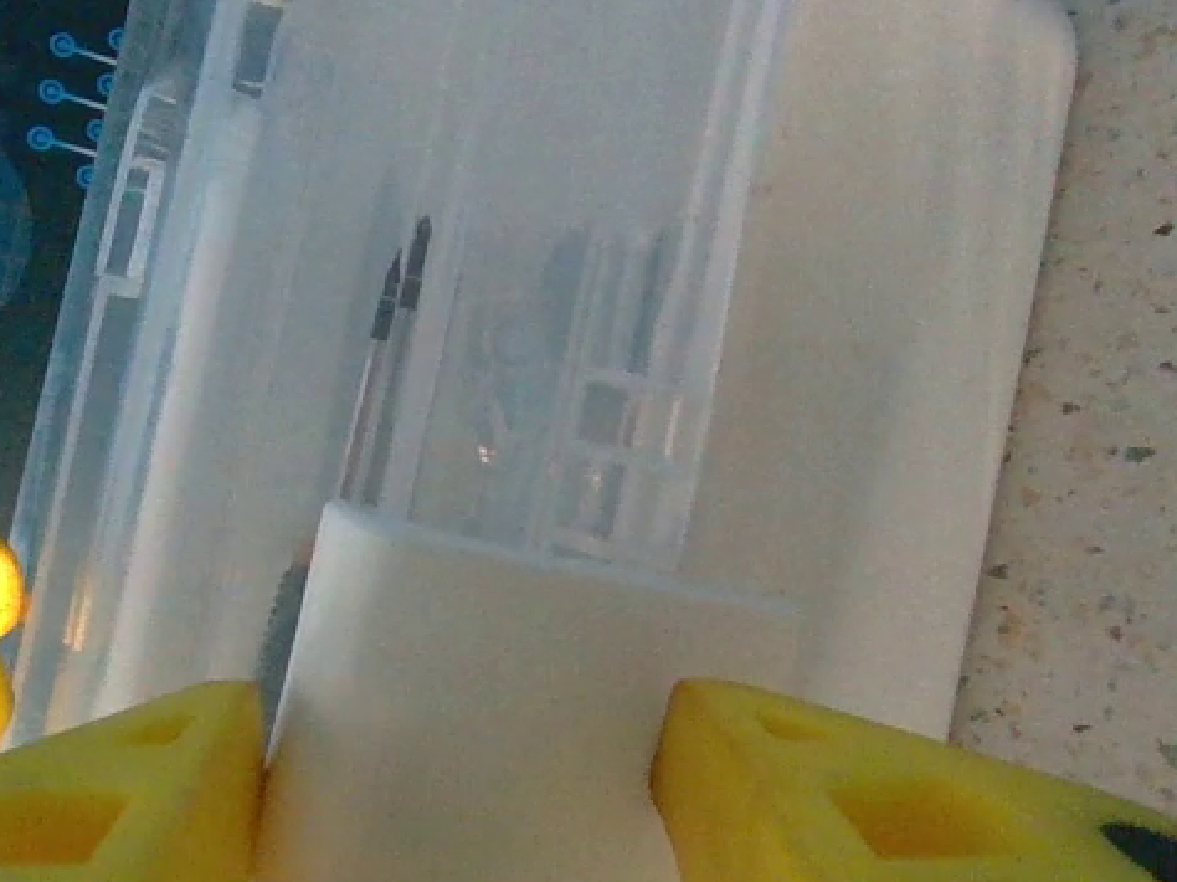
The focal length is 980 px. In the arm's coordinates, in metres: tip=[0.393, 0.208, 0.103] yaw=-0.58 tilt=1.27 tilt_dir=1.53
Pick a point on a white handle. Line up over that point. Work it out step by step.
White handle: pixel (517, 719)
Spot straight below the gripper: (472, 728)
Gap right in the image ≈ 0.011 m
Gap up in the image ≈ 0.000 m
Image right, in the arm's axes = (cos(yaw), sin(yaw)) = (cos(-0.58), sin(-0.58)) = (0.836, -0.548)
Image up, in the arm's axes = (-sin(yaw), cos(yaw)) = (0.548, 0.836)
Move = gap right * image right + gap up * image up = 0.011 * (0.836, -0.548) + 0.000 * (0.548, 0.836) = (0.009, -0.006) m
Goal = tip + move = (0.393, 0.208) + (0.009, -0.006) = (0.402, 0.202) m
Length of the move = sqrt(0.009^2 + (-0.006)^2) = 0.011 m
Lined up to begin with (within 0.02 m)? 0.011 < 0.02, so yes
